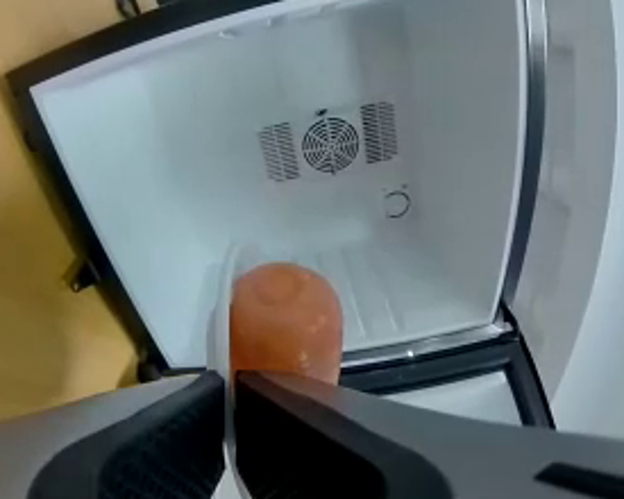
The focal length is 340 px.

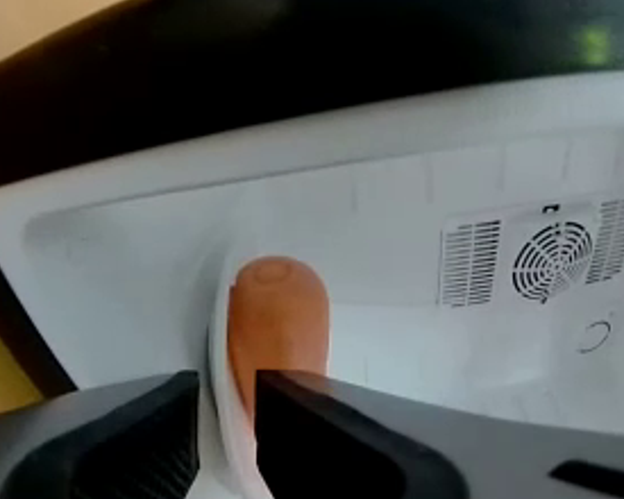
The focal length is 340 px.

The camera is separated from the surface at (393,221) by 27.7 cm.
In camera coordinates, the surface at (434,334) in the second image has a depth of 34.3 cm.
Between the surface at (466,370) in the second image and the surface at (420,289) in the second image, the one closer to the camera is the surface at (420,289) in the second image.
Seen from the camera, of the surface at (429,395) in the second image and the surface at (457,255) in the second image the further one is the surface at (429,395) in the second image.
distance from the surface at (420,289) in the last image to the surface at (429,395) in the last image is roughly 15.7 cm
